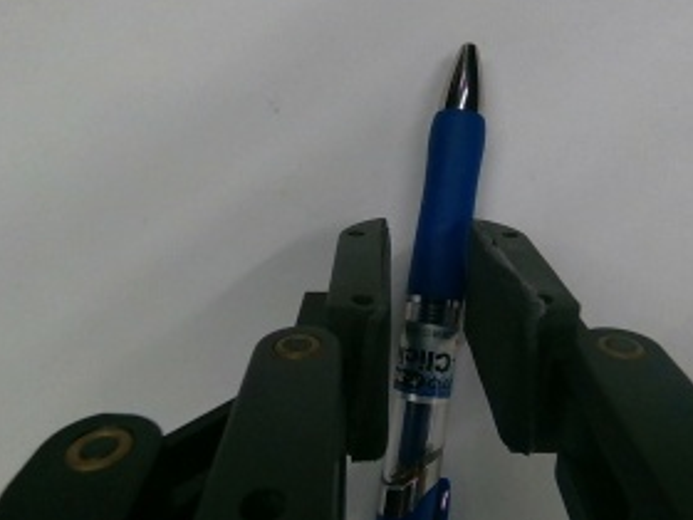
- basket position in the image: Not in this picture
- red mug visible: 0
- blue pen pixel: (436, 271)
